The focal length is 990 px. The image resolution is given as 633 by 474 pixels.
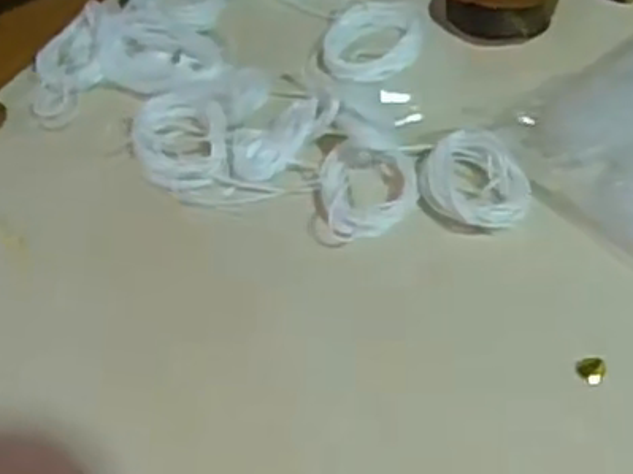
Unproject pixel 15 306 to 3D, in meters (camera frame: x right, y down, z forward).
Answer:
(-0.095, 0.022, 0.316)

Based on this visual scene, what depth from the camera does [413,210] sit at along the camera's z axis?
332 millimetres

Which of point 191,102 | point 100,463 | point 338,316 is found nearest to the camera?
point 100,463

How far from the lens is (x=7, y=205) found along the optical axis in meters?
0.344

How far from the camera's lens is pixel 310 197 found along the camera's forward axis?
342 mm

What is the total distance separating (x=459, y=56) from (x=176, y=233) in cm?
13.1

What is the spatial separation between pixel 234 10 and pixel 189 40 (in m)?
0.025

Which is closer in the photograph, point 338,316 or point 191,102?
point 338,316

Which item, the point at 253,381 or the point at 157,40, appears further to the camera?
the point at 157,40

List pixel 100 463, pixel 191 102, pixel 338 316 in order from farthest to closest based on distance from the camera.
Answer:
pixel 191 102 > pixel 338 316 > pixel 100 463

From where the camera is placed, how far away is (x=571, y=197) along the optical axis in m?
0.327

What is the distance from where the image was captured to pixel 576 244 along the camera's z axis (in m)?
0.318

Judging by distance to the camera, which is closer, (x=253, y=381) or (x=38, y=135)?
(x=253, y=381)

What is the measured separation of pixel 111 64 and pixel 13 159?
53mm

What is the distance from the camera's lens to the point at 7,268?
32.5 cm

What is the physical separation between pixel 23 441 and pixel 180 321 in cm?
5.9

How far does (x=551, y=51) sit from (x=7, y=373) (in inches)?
9.05

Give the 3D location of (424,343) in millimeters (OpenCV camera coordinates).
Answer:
(33, 33, 301)

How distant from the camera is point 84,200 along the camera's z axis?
34.4 cm

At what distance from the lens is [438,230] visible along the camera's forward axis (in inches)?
12.86

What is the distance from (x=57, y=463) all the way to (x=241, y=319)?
0.070 metres

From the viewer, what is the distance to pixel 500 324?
0.305 meters

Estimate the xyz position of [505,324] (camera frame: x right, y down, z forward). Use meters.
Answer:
(0.059, 0.027, 0.305)
